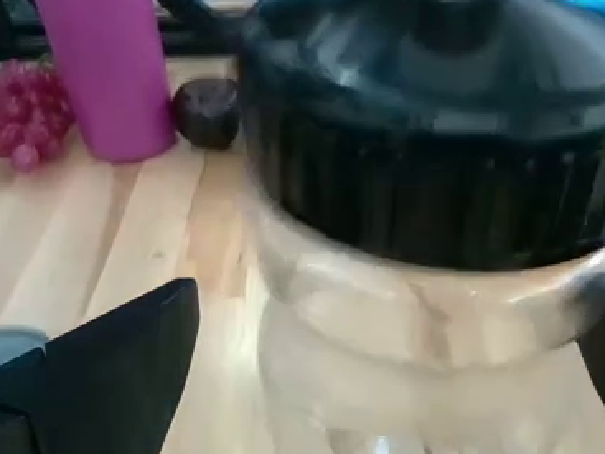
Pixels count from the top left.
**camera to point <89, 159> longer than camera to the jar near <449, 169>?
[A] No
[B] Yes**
B

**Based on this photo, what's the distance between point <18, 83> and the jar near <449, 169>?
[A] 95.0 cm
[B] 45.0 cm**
B

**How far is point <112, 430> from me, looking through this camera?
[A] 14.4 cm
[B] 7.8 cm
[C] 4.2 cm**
B

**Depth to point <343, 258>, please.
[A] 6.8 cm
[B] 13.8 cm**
A

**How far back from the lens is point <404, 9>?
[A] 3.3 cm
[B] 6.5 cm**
B

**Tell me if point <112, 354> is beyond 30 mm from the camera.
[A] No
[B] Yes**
B

